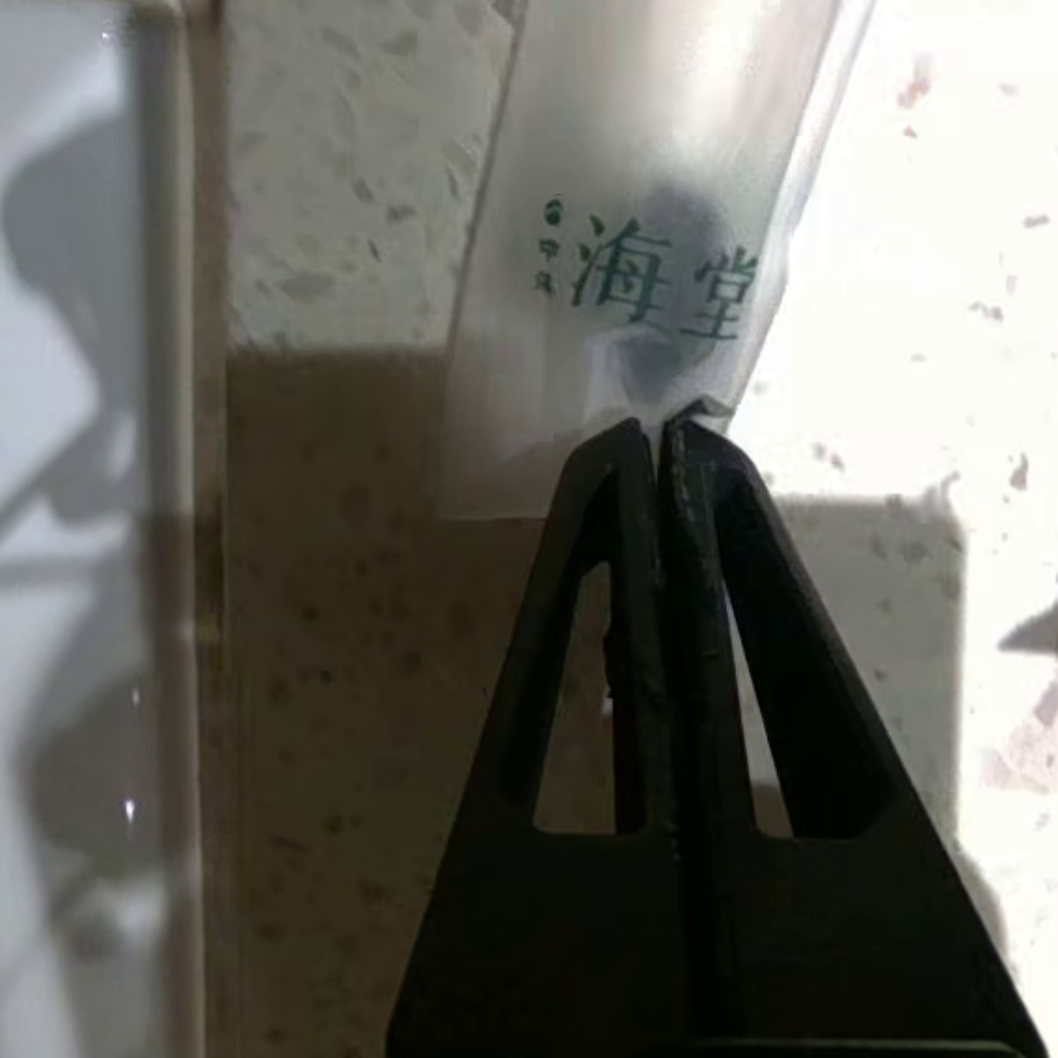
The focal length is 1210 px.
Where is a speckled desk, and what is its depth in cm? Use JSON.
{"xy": [945, 306], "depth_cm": 13.1}
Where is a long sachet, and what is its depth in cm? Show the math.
Location: (656, 174)
Endpoints: (493, 136), (801, 209)
Apparent size = √((801 - 493)² + (209 - 136)²) = 317 px
Actual size ≈ 3.3 cm
Distance = focal length × actual size / apparent size = 1210 × 3.3 / 317 = 12.6 cm
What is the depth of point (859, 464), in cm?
13.5
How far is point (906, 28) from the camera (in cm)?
12.3
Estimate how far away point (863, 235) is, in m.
0.13
